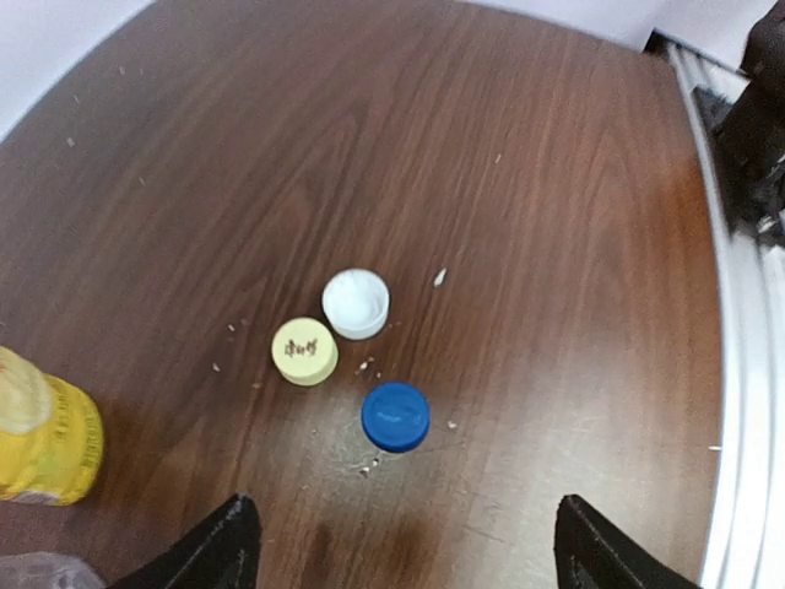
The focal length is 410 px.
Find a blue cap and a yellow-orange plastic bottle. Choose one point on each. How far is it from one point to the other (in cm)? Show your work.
Blue cap: at (396, 411), depth ≈ 17.4 cm
Yellow-orange plastic bottle: at (50, 422), depth ≈ 13.1 cm
Difference across the image ≈ 15.2 cm
Depth difference = 17.4 - 13.1 = 4.3 cm
Straight-line distance = √(difference across the image² + depth difference²) = √(15.2² + 4.3²) = 15.8 cm
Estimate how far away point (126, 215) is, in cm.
23.5
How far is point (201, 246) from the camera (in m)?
0.224
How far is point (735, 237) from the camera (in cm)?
23.6
